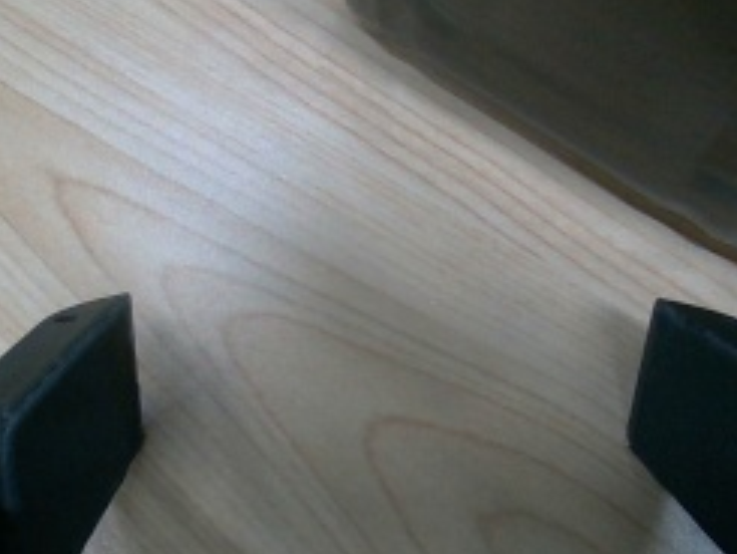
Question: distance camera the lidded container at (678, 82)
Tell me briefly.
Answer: About 106 mm.

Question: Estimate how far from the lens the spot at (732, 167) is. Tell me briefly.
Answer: The spot at (732, 167) sits about 109 mm away.

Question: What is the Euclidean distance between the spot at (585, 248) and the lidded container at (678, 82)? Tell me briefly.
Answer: roughly 31 mm

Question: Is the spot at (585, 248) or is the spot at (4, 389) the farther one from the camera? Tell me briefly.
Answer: The spot at (585, 248).

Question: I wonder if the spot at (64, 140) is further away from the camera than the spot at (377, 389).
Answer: yes

